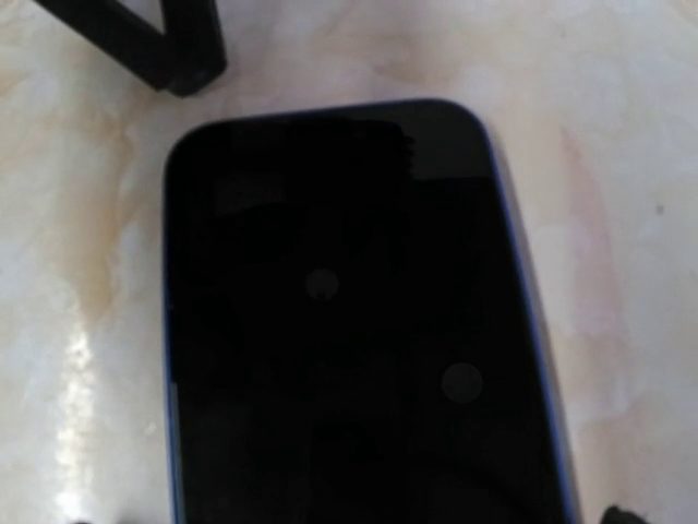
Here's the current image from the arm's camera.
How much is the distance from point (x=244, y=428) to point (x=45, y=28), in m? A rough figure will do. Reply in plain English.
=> The direct distance between point (x=244, y=428) and point (x=45, y=28) works out to 0.13m.
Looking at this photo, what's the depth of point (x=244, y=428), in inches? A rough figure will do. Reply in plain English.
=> From the lens, point (x=244, y=428) is about 4in away.
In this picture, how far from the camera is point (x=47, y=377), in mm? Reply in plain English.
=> Relative to the camera, point (x=47, y=377) sits at a depth of 109mm.
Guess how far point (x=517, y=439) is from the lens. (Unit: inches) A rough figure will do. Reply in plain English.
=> The distance between the lens and point (x=517, y=439) is 4in.
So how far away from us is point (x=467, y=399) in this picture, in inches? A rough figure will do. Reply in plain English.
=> Relative to the camera, point (x=467, y=399) sits at a depth of 4in.
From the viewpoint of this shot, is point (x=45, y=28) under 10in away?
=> Yes.
